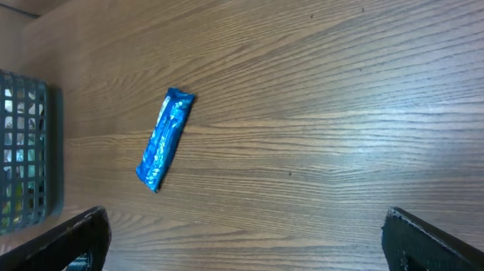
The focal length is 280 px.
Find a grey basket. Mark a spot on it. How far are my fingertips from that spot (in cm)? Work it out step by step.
Where the fingertips would meet: pixel (244, 222), depth ≈ 9.5 cm
Grey basket: pixel (12, 160), depth ≈ 61.0 cm
Ahead = object depth − fingertip depth = 61.0 − 9.5 = 51.5 cm
Right of the fingertips ≈ -50.6 cm
Down from the fingertips ≈ 5.6 cm
Straight-line distance = √(ahead² + right² + down²) = √(51.5² + (-50.6)² + 5.6²) = 72.4 cm
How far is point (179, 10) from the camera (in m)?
0.530
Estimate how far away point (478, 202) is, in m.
0.284
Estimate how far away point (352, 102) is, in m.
0.355
